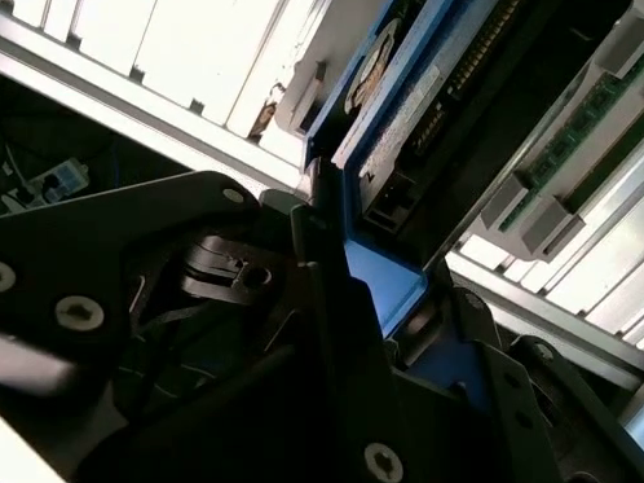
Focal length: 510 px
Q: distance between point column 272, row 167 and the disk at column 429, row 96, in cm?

22.2 cm.

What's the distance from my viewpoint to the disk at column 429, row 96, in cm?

12.7 cm.

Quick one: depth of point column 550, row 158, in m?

0.307 m.

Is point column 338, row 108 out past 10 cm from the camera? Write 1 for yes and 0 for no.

1

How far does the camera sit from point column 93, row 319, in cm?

6.8 cm.

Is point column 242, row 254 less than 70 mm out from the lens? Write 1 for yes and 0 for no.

0

